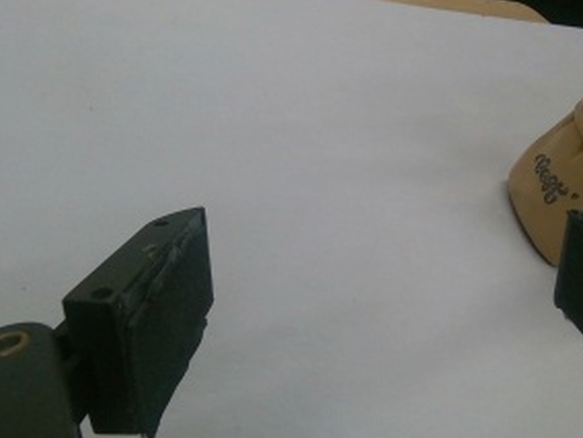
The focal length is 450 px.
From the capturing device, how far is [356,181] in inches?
9.20

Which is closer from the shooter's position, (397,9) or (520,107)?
(520,107)

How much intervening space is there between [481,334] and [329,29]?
258 mm

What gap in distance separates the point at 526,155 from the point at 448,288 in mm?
105

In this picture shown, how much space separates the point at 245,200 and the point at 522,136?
0.746 feet

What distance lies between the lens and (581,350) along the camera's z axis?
194 mm

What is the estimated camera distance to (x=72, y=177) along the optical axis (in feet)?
0.625

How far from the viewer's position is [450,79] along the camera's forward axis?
1.134 feet

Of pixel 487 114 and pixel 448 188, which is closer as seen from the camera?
pixel 448 188

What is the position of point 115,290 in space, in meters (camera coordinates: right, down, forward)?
(-0.025, 0.010, 0.067)

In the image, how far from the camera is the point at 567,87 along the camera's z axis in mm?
404

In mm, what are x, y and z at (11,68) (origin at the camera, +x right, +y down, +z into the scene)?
(-131, -70, 224)

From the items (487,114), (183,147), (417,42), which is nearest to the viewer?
(183,147)

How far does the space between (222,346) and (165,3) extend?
0.804 feet

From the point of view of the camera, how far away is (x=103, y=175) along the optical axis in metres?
0.195

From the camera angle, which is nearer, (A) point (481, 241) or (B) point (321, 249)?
(B) point (321, 249)

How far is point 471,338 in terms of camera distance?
0.603 ft

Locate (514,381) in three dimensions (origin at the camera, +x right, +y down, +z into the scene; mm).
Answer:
(92, 67, 174)

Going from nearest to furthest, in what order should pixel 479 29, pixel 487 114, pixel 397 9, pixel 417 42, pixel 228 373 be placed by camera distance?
pixel 228 373 < pixel 487 114 < pixel 417 42 < pixel 397 9 < pixel 479 29

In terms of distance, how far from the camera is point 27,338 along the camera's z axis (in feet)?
0.214

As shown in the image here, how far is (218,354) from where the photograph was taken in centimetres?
15.4

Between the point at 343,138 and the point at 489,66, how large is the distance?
0.703ft
